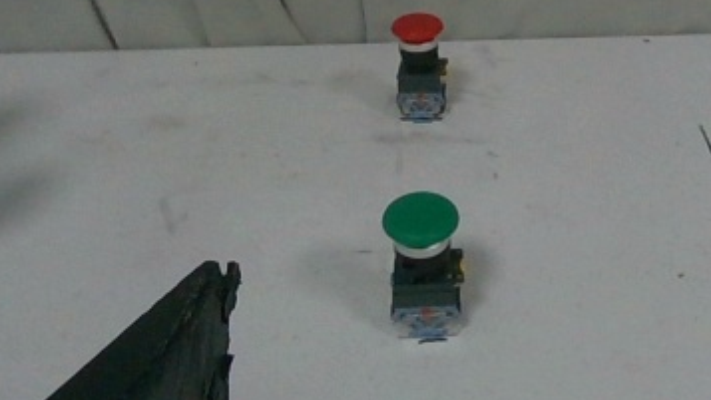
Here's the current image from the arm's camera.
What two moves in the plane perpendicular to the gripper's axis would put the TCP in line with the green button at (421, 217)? 2.8 centimeters to the left and 18.2 centimeters down
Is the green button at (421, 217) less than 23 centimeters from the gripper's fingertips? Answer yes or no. no
